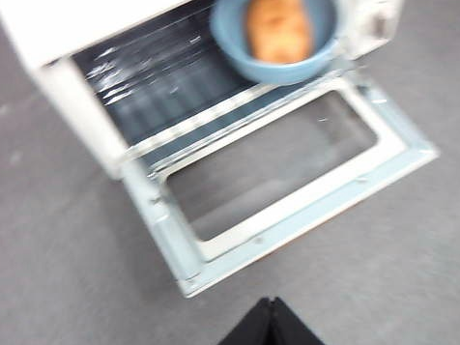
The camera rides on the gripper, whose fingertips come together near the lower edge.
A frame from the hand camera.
> How far do the fingertips need to slide left or right to match up with the bowl seen at (287, 71)?
0.017m to the right, roughly.
> Going 0.6m along the direction the fingers point: short of the bowl seen at (287, 71) still?
no
